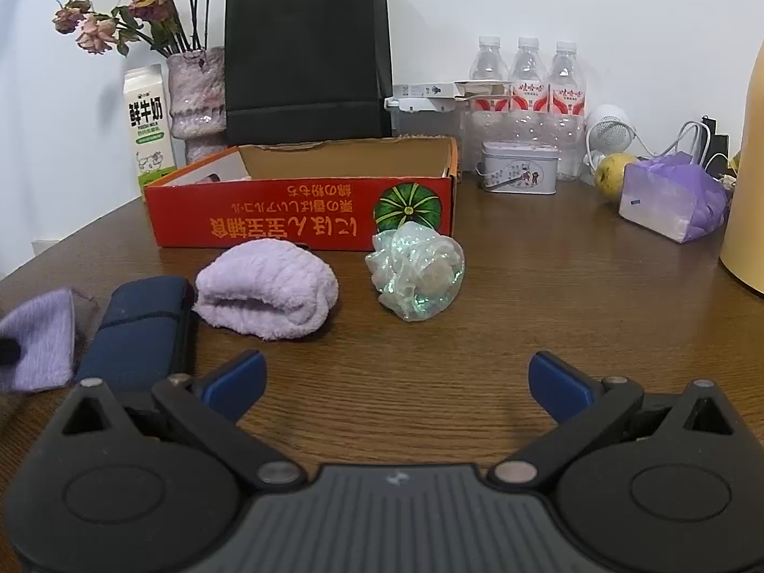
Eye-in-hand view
1. After a horizontal flip (left swapped with right), which half of the image would the yellow fruit @ (610, 171) be in, left or right? Format: JSON
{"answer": "left"}
2. Imagine arms parked at each side of the frame. Which arm, left or right, would need to stretch less to reach the yellow fruit @ (610, 171)? Format: JSON
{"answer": "right"}
